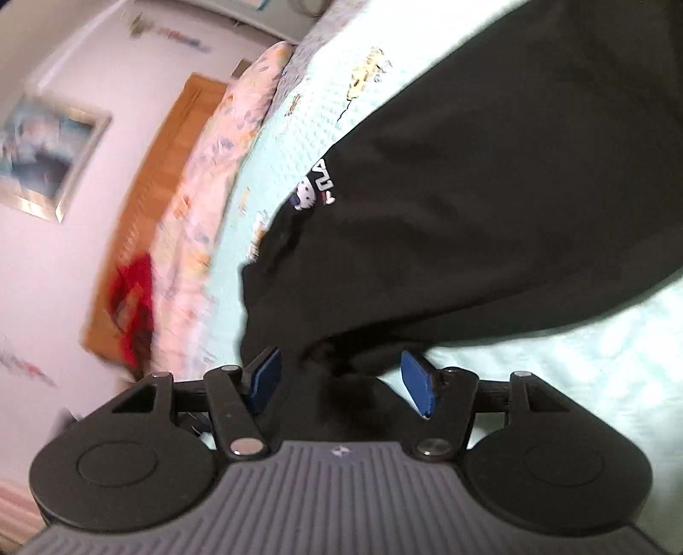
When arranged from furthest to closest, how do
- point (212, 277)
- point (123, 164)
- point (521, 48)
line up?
point (123, 164), point (212, 277), point (521, 48)

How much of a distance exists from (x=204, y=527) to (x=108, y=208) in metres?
2.136

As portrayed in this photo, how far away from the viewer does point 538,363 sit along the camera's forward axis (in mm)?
117

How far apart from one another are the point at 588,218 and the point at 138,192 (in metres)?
1.961

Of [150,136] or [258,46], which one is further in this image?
[258,46]

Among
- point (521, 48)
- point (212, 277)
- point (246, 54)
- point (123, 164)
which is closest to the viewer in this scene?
point (521, 48)

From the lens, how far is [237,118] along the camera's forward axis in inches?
52.28

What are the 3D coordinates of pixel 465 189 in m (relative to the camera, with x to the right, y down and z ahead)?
(0.074, -0.054, 0.173)

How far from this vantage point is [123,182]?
160.7 cm

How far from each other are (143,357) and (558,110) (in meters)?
1.386

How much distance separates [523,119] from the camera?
0.469ft

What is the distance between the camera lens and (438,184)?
19.5 centimetres

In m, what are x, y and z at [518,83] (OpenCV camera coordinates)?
(0.110, -0.122, 0.147)

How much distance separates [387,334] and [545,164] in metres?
0.122

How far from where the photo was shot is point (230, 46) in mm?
2092

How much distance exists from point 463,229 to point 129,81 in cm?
265.3

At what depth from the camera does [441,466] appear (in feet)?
0.172

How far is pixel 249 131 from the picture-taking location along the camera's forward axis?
1.286 metres

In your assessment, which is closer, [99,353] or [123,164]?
[99,353]

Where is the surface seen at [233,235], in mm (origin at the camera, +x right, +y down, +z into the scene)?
(-308, -127, 864)

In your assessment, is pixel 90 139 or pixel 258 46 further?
pixel 258 46

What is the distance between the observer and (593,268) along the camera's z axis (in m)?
0.100

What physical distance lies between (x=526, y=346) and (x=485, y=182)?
9.3cm
